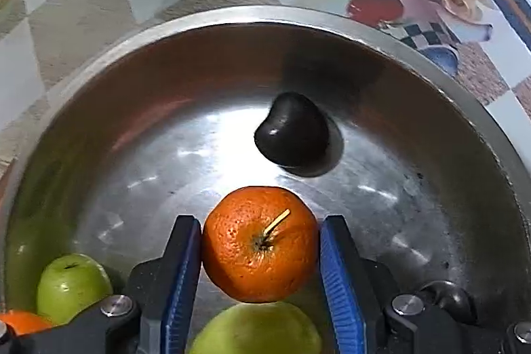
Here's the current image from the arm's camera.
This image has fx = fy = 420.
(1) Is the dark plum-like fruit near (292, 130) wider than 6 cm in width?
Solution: Nope.
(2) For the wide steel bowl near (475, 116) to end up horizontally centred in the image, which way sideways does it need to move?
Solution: Left.
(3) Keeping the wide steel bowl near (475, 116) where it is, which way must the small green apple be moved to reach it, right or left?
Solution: Right.
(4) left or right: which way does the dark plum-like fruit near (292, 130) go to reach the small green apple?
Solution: Left.
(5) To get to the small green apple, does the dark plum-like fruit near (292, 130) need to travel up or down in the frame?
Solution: Down.
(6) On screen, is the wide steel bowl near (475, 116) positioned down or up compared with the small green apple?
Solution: Up.
